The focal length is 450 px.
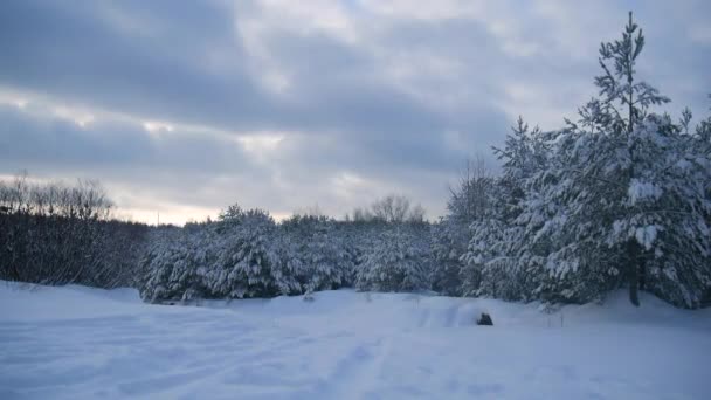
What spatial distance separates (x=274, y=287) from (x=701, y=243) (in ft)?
51.5

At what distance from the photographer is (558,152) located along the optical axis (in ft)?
35.4

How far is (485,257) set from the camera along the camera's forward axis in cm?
1609

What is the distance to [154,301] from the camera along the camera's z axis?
2066 cm

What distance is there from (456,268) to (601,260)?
14.2 m

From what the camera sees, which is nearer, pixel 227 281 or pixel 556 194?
pixel 556 194

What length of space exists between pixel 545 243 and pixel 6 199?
2309 cm

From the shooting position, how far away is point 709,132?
37.0 feet

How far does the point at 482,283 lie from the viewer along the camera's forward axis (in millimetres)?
17094

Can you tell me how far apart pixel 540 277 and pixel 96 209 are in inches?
906

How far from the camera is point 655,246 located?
9352 mm

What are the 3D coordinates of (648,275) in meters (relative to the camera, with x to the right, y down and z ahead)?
(6.72, 1.73, 10.22)

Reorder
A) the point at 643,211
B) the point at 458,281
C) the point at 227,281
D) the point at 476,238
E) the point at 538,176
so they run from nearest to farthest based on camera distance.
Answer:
1. the point at 643,211
2. the point at 538,176
3. the point at 476,238
4. the point at 227,281
5. the point at 458,281

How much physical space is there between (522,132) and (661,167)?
7.85 m

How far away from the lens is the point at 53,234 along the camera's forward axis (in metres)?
19.6

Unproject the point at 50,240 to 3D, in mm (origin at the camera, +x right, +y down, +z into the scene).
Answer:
(-13207, 1749, 19312)

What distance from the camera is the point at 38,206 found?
21.1m

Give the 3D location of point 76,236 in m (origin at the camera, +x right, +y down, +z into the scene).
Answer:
(-12.96, 1.71, 20.70)

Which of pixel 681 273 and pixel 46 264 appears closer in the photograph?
pixel 681 273

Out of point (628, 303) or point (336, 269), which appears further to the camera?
point (336, 269)

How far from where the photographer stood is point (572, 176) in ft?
32.9

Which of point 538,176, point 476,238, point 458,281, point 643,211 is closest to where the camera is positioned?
point 643,211

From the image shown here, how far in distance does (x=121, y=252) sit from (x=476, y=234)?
23332 millimetres
